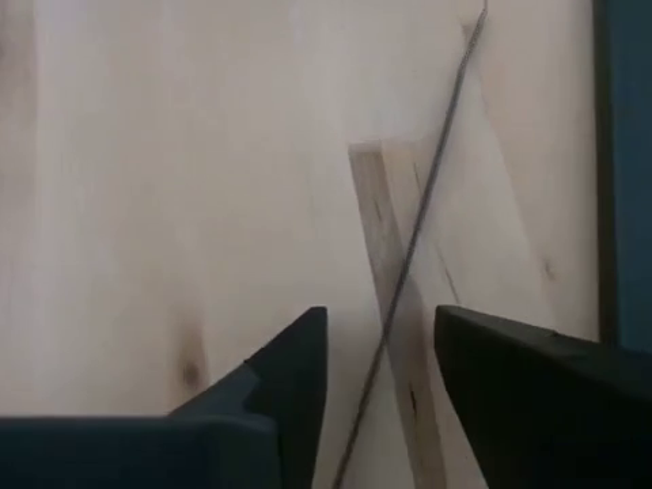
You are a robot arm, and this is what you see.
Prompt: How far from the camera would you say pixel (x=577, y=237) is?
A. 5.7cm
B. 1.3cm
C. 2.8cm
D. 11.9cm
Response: D.

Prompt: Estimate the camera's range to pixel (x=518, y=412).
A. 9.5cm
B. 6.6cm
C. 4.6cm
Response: B.

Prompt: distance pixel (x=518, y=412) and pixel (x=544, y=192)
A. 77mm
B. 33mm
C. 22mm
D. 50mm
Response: A.

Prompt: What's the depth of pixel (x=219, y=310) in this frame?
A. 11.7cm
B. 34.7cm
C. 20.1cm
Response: A.

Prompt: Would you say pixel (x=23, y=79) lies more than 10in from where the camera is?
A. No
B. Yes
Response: A.

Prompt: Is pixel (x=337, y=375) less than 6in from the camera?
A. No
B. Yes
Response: B.

